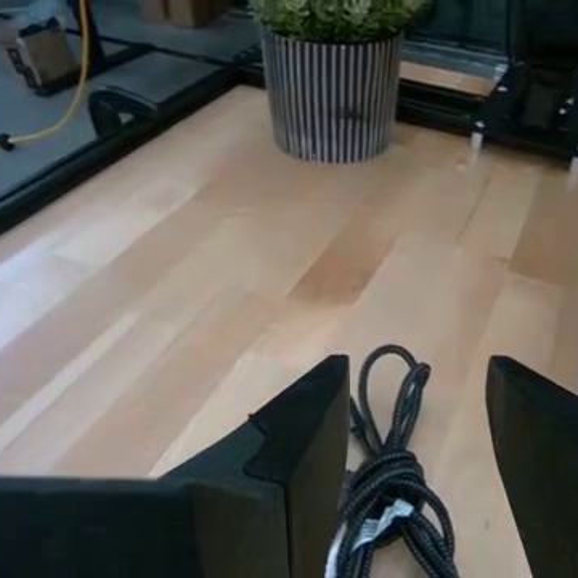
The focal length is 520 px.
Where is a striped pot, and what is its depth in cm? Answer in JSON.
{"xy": [333, 81], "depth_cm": 46.8}
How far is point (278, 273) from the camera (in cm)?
40.6
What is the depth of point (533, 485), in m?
0.081
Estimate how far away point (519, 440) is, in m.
0.086
